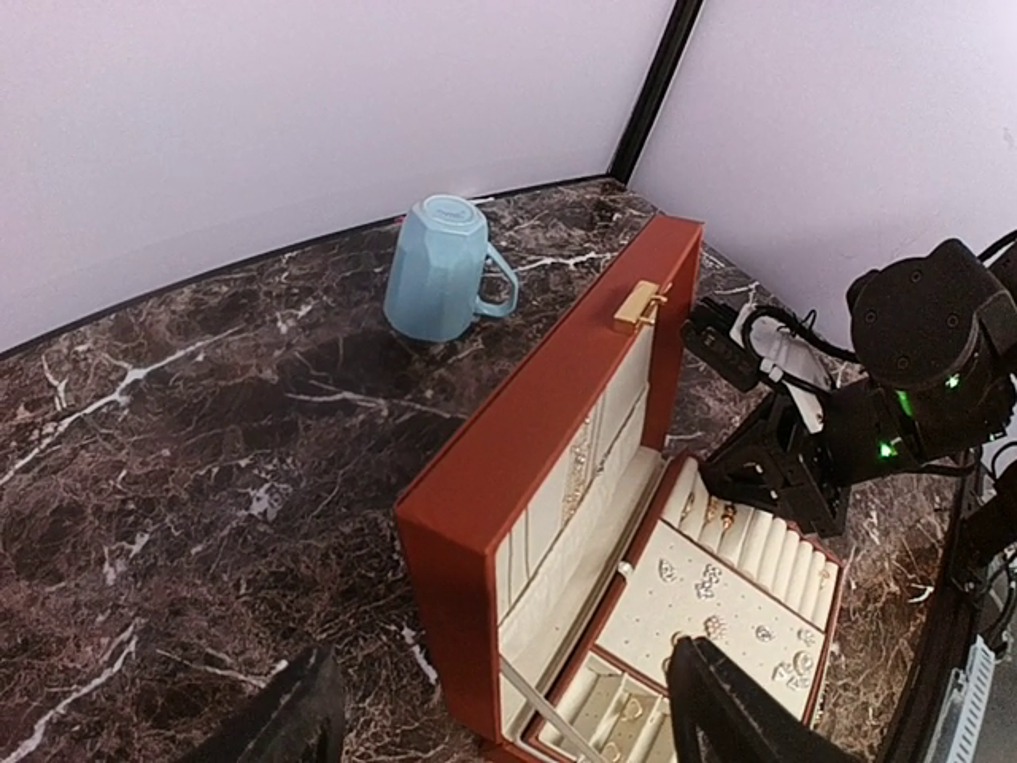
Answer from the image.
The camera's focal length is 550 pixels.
To fit around the light-blue mug @ 442,250, the fingers should spread 10 centimeters.
Measured from the camera, the gold clasp @ 638,310 is 20 centimeters away.
Of the two, the lid @ 595,390 and the light-blue mug @ 442,250, the one nearest the camera is the lid.
